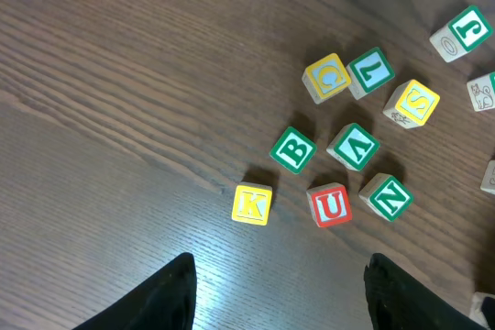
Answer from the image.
### If the gripper moves 7.6 cm in the direction it points, is it still short of the block located at 326,78, or not? Write 1 for yes and 0 for no.
1

### Need to align with the block located at 326,78: what's my horizontal and vertical correction (cm)? Roughly is fine.
right: 4 cm, then up: 3 cm

